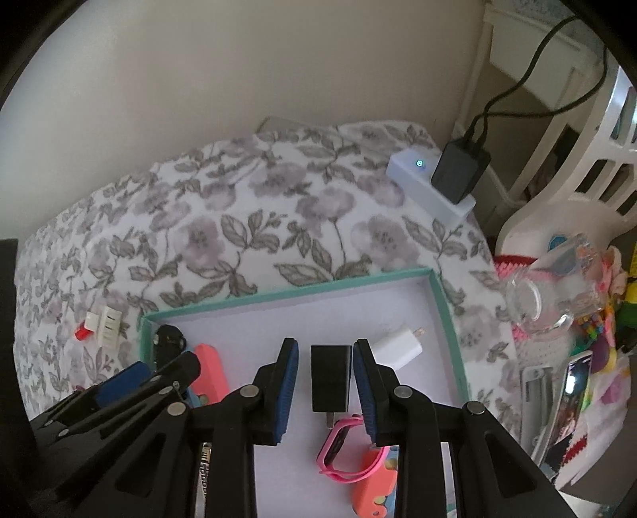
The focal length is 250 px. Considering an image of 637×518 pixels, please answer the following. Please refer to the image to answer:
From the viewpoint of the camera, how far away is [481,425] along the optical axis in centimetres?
5.4

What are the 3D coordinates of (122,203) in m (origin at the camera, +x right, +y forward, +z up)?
(-0.358, 0.313, 0.139)

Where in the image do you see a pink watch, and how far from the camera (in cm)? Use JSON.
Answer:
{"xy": [335, 448], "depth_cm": 16.4}

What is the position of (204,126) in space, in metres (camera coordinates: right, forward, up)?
(-0.212, 0.337, 0.275)

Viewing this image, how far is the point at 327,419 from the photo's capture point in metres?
0.176

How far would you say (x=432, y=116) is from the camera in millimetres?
360

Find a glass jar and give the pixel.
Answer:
[546, 291]

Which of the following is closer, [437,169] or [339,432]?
[339,432]

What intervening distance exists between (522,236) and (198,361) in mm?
357

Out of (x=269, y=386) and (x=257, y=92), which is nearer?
(x=269, y=386)

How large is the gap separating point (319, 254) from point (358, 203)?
0.083m

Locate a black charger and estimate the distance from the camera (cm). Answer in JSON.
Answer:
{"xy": [331, 379], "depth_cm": 16.5}

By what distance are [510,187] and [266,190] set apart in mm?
352

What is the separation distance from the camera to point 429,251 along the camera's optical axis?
0.250 metres

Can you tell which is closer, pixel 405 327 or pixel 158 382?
pixel 158 382

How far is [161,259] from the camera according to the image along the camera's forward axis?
0.851 feet

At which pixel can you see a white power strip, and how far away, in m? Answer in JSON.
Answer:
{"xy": [430, 187], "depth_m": 0.248}

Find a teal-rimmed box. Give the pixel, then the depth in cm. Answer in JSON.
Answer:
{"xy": [442, 304], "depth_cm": 20.0}

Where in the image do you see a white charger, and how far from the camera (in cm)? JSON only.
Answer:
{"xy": [398, 347], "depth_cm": 17.0}

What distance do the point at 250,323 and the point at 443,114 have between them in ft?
1.615

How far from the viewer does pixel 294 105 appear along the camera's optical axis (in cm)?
33.7

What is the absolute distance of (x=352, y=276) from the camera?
0.241 m

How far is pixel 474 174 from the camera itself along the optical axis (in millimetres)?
190
